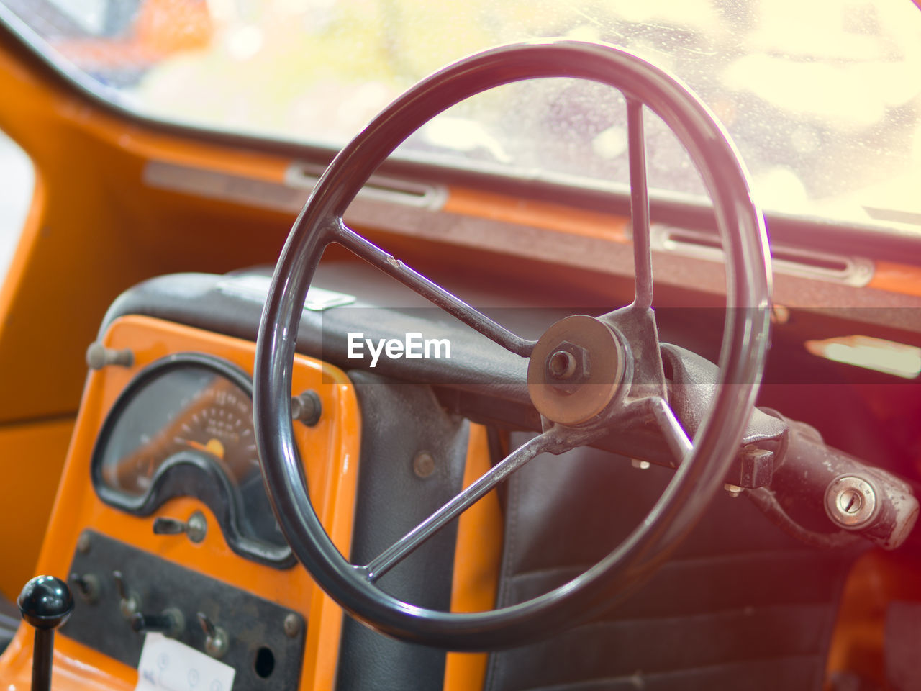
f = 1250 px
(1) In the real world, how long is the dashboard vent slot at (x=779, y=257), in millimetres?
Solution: About 183 millimetres, I think.
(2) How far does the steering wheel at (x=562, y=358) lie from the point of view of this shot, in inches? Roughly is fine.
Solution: It's about 29 inches away.
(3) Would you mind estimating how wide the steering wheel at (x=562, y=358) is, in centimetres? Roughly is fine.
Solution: Close to 37 centimetres.
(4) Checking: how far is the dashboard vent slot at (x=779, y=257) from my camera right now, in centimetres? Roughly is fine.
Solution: The camera is 104 centimetres from the dashboard vent slot at (x=779, y=257).
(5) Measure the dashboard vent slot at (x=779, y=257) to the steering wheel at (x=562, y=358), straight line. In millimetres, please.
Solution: Somewhere around 368 millimetres.
